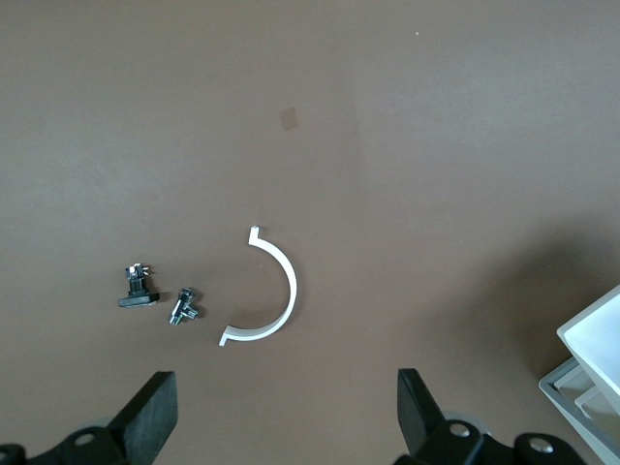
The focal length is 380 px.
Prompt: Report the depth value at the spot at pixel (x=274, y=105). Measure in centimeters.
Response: 55.0 centimeters

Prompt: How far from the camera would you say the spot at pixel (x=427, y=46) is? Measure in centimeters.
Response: 53.0 centimeters

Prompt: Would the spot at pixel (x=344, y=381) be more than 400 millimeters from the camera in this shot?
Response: Yes

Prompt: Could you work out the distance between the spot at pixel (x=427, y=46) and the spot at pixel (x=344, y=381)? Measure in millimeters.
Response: 524 millimeters

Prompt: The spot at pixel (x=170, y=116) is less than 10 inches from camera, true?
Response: No

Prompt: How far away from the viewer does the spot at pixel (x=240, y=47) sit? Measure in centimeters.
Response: 54.0 centimeters

